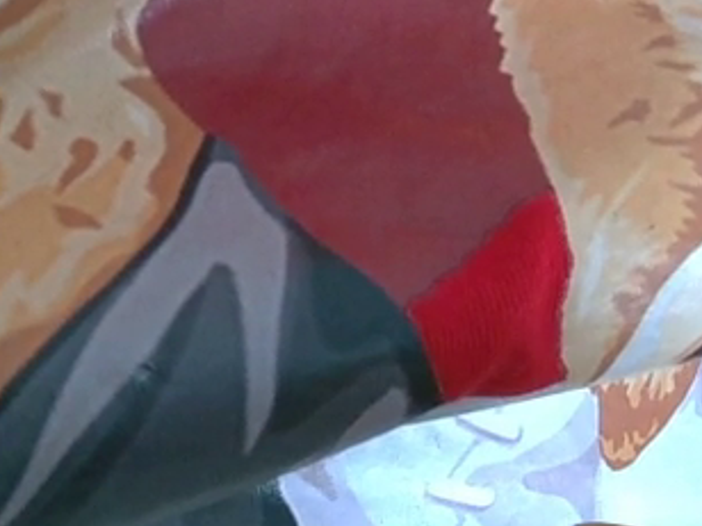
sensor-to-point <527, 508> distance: 13.3cm
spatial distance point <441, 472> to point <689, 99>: 6.0cm
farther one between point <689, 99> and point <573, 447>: Point <573, 447>
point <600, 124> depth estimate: 8.2cm
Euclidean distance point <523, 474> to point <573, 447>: 1.1cm
